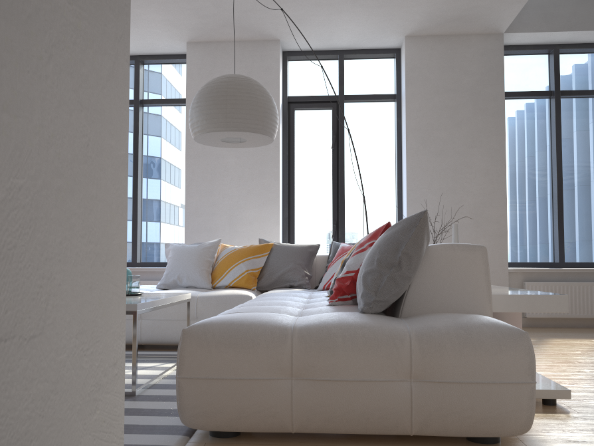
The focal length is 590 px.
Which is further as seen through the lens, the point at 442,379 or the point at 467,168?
the point at 467,168

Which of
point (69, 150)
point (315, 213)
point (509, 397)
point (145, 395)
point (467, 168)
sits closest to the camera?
point (69, 150)

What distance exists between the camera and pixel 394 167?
6541 mm

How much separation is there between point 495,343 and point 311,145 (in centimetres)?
479

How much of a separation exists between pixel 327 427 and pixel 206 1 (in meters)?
4.36

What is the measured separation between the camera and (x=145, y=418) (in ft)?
7.74

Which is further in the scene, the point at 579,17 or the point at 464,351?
the point at 579,17

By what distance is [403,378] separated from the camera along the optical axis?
2.03 m

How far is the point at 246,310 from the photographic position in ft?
8.64

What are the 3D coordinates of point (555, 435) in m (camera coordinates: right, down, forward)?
(0.96, 0.79, 2.19)

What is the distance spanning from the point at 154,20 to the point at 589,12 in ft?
14.3

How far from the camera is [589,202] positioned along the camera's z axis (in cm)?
640

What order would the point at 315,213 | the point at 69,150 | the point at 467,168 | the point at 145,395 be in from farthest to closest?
the point at 315,213 → the point at 467,168 → the point at 145,395 → the point at 69,150

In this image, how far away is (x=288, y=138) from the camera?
21.7ft

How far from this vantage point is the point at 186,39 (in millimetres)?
6216

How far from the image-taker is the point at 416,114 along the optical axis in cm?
610

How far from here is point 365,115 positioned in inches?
260

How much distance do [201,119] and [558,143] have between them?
428 cm

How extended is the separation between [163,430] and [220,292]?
2.19 meters

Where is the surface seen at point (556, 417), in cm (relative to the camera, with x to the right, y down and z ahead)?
(108, 81, 245)

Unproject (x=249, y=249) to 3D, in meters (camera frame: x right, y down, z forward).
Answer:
(-0.40, 0.22, 4.96)

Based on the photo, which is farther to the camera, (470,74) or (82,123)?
(470,74)

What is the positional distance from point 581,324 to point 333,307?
4299mm
